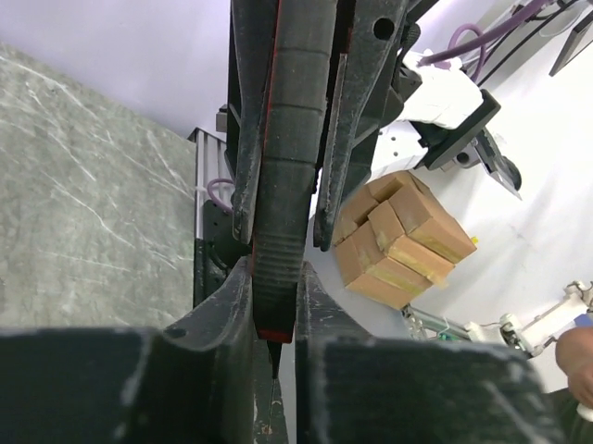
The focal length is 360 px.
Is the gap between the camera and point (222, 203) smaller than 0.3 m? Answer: no
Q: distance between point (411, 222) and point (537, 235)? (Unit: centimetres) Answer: 99.4 cm
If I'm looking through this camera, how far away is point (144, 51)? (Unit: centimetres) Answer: 56.2 cm
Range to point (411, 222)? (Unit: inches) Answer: 24.7 in
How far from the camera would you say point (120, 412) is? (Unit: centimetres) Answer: 2.9 cm
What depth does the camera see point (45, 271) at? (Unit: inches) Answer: 13.4 in
